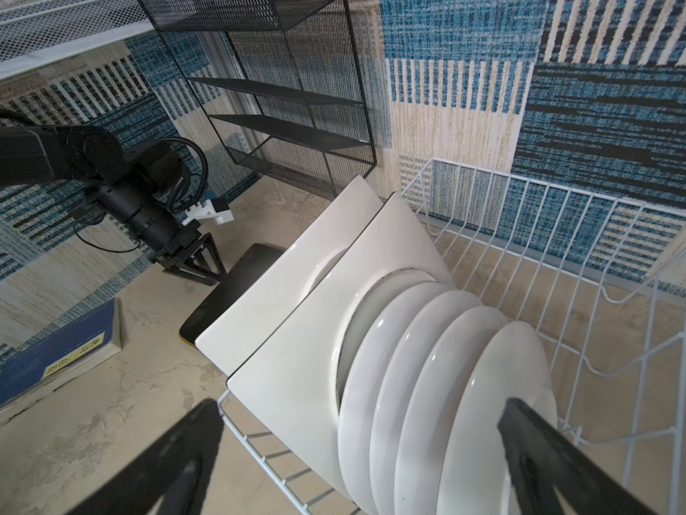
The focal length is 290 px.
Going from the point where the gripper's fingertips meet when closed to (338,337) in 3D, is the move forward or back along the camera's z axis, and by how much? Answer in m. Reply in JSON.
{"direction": "forward", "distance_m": 0.126}

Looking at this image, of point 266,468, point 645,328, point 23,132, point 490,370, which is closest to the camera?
point 490,370

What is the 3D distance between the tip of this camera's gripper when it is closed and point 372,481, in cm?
14.5

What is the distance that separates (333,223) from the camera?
0.894 ft

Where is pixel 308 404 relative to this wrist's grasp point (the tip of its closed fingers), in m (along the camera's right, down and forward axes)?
(-0.030, 0.050, 0.118)

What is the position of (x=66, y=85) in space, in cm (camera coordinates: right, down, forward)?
(-46.7, -27.4, 52.0)

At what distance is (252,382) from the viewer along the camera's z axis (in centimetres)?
20.0

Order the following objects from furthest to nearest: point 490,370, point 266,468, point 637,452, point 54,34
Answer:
point 54,34
point 637,452
point 266,468
point 490,370

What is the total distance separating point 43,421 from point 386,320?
0.558 metres

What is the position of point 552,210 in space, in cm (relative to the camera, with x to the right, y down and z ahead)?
(32.3, -6.7, 42.5)

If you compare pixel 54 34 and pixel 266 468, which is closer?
pixel 266 468

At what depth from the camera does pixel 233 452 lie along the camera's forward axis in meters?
0.371

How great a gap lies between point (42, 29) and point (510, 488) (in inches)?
30.34

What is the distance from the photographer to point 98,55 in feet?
1.765

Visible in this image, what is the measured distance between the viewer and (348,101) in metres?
0.480

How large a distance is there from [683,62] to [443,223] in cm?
33.7

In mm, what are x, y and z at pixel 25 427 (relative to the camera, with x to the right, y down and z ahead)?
(-468, 235, 463)

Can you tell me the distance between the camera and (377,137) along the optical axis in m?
0.555

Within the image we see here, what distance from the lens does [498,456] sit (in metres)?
0.179

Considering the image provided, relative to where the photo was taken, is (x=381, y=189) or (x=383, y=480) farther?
(x=381, y=189)

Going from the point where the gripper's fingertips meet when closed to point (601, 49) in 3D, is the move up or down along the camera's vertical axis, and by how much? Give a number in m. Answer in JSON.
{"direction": "up", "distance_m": 0.258}

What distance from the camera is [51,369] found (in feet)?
1.639

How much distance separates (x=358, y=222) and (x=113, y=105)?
0.583 metres

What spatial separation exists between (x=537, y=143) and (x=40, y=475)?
785mm

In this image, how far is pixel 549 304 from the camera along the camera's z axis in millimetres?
393

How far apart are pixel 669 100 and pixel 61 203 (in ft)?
2.969
